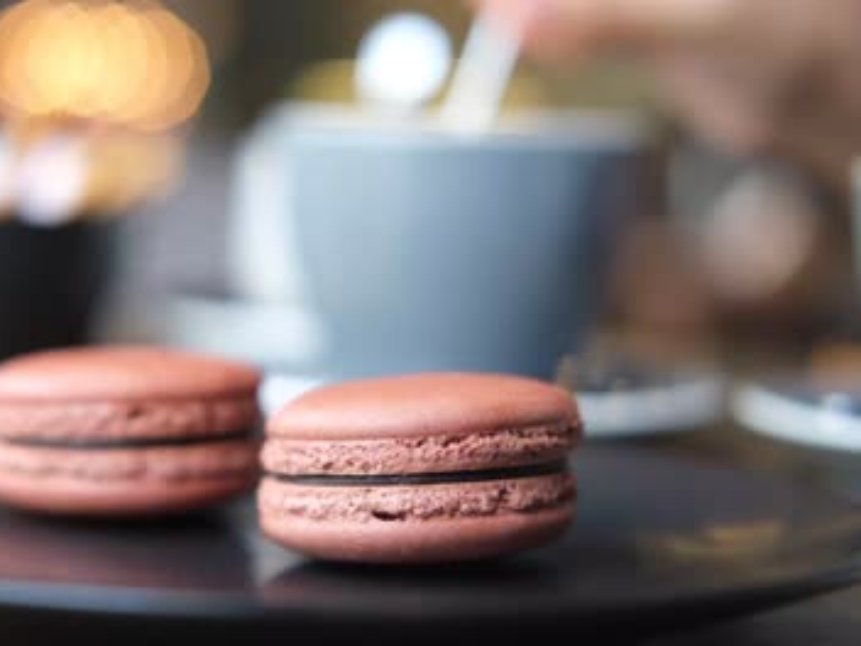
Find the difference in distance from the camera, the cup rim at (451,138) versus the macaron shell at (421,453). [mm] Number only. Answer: 207
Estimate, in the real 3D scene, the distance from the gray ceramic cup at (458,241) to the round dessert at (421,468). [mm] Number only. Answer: 215
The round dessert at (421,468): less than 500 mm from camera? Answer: yes
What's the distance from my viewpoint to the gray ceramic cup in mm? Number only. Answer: 598
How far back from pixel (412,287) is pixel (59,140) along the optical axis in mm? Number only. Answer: 112
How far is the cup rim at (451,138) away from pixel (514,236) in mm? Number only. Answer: 27
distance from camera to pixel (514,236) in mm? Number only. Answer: 600
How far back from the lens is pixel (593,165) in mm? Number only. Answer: 604
